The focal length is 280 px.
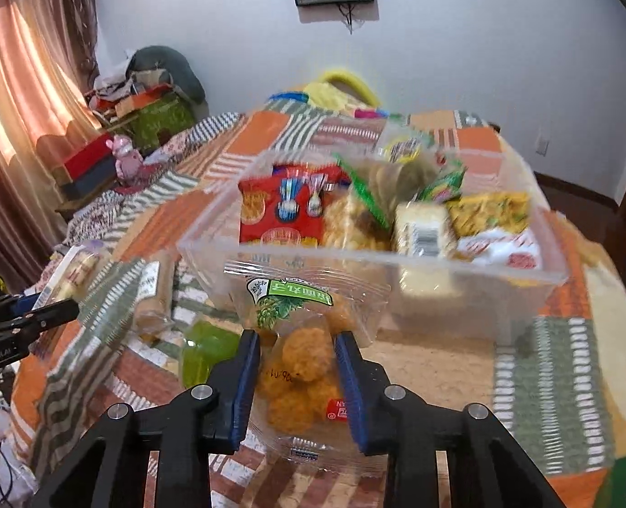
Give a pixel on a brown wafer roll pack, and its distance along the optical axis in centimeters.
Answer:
[153, 293], 23.2 centimeters

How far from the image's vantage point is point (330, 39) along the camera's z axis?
1.172 metres

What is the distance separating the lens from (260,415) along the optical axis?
0.327ft

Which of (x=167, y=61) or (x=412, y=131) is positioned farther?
(x=167, y=61)

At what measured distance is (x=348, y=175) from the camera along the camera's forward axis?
8.64 inches

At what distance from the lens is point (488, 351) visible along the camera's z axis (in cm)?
15.7

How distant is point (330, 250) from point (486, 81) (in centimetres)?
161.6

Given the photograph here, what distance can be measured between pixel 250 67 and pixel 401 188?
1.628 m

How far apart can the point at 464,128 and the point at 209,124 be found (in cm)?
93.7

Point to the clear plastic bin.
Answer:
(394,266)

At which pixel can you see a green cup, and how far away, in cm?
[208, 352], 15.4 cm

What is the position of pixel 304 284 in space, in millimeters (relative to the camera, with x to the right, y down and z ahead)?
(-4, 13, 122)

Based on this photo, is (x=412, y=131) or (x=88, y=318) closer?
(x=412, y=131)

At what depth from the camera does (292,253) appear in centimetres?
15.8

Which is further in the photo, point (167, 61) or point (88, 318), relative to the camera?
point (167, 61)

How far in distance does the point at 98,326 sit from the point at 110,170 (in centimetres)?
99.7

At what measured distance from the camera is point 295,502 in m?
0.103

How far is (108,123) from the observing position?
1.260m

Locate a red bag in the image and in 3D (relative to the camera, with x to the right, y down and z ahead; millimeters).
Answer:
[285,207], at (-21, -37, 219)

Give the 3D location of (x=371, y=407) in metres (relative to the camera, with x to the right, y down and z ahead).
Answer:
(0.018, 0.044, 0.072)

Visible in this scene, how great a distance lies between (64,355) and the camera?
227mm
